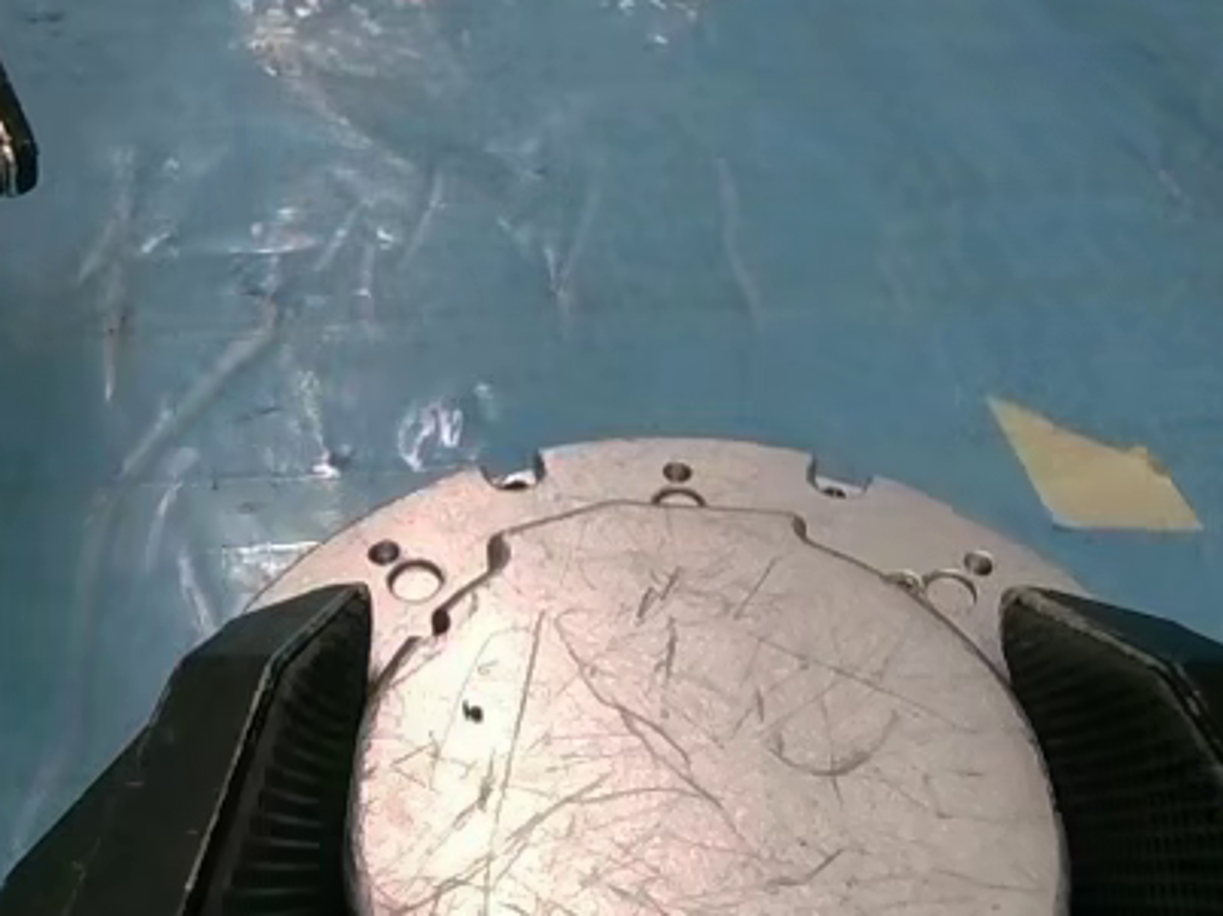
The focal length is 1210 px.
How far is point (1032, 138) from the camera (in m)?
0.261
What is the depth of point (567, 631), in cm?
9.9
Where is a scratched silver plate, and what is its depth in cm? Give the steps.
Pixel: (707, 847)
Edge pixels: (355, 879), (1052, 817)
Size in pixels = sqrt((1052 - 355)^2 + (879 - 817)^2) = 700 px
Actual size ≈ 5.0 cm
Depth = focal length * actual size / size in pixels = 1210 * 5.0 / 700 = 8.6 cm
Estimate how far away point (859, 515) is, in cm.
11.7
